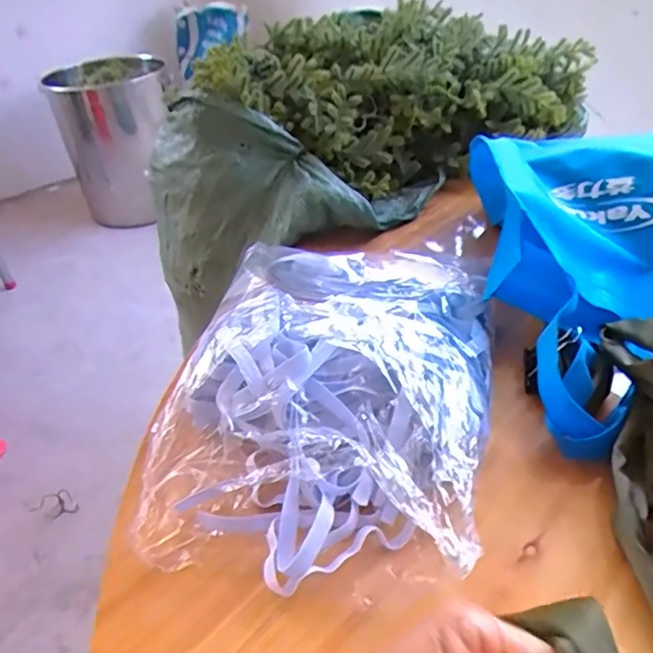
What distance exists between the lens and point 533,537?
1.242 ft

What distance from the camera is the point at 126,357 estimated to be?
177.2cm

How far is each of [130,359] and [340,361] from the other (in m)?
1.485

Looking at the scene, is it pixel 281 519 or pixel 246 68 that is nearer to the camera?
pixel 281 519

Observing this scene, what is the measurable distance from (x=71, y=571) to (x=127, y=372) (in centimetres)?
69.2

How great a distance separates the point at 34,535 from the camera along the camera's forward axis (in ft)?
4.227

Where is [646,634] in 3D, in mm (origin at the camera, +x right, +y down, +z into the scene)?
(188, 181, 326)

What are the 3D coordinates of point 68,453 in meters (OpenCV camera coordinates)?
(-0.631, 0.311, 1.356)

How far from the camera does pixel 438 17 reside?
0.929 metres

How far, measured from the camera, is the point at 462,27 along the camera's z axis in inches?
32.65

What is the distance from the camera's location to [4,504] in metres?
1.329

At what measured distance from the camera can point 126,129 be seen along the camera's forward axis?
94.26 inches

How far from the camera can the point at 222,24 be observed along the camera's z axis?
2298 millimetres

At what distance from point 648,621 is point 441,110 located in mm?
634

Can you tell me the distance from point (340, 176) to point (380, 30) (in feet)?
0.972

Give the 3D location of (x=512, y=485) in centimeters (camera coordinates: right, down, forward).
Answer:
(13.9, 11.9, 41.4)

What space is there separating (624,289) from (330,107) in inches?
16.08

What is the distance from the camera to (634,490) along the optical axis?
0.366 m

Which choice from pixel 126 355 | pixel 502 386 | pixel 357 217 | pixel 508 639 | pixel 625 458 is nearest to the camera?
pixel 508 639

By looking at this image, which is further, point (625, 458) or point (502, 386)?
point (502, 386)

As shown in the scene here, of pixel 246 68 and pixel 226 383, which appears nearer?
pixel 226 383

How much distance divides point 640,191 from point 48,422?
1.703m

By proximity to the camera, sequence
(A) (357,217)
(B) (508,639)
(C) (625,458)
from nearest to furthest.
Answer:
(B) (508,639) → (C) (625,458) → (A) (357,217)
